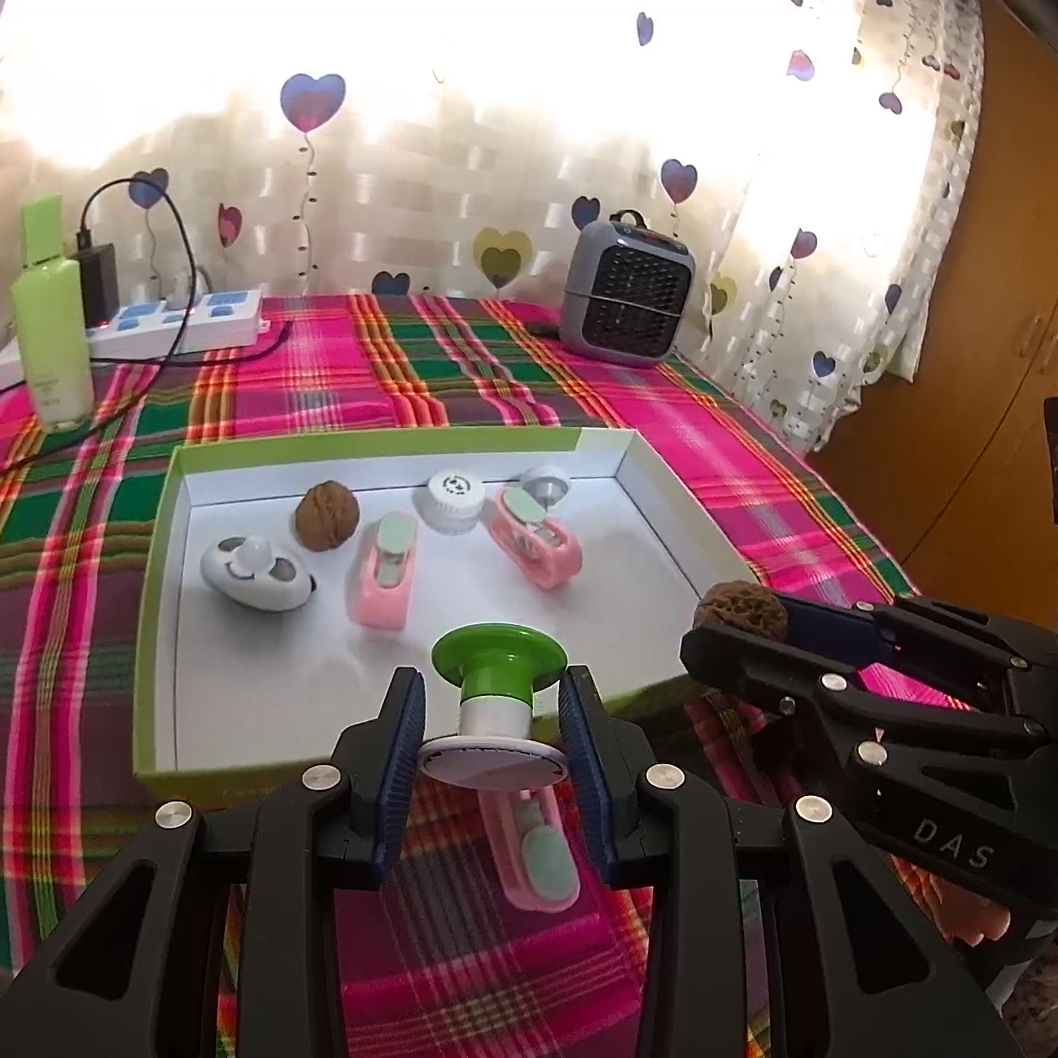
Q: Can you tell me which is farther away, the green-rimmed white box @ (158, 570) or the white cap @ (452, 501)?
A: white cap
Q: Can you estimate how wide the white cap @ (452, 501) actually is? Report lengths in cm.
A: 3.2
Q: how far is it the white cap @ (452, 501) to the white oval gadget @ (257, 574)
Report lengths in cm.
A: 9.0
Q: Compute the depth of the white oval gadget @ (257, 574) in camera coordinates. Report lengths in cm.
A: 16.6
